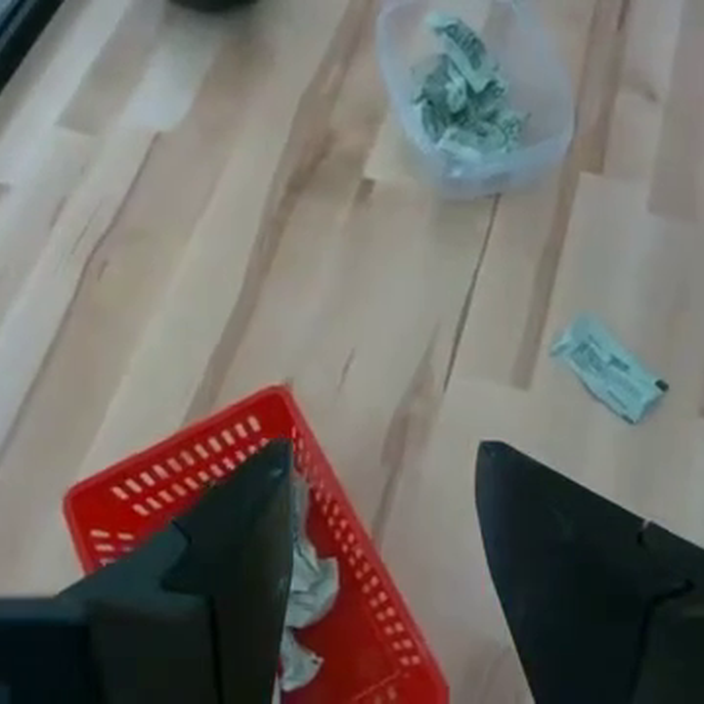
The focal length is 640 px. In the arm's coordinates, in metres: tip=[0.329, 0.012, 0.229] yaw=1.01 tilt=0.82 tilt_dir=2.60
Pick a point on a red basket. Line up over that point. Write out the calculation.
Red basket: pixel (378, 671)
Going straight down, the gripper lands at: (360, 604)
Offset right in the picture ≈ 0.008 m
Offset up in the picture ≈ -0.029 m
Picture right, in the arm's axes = (cos(yaw), sin(yaw)) = (cos(1.01), sin(1.01)) = (0.532, 0.847)
Picture up, in the arm's axes = (-sin(yaw), cos(yaw)) = (-0.847, 0.532)
Move = offset right * picture right + offset up * picture up = 0.008 * (0.532, 0.847) + (-0.029) * (-0.847, 0.532) = (0.029, -0.009) m
Goal = tip + move = (0.329, 0.012) + (0.029, -0.009) = (0.358, 0.003) m
Distance to move = sqrt(0.029^2 + (-0.009)^2) = 0.030 m
Lined up already (within 0.02 m)? 0.030 >= 0.02, so no
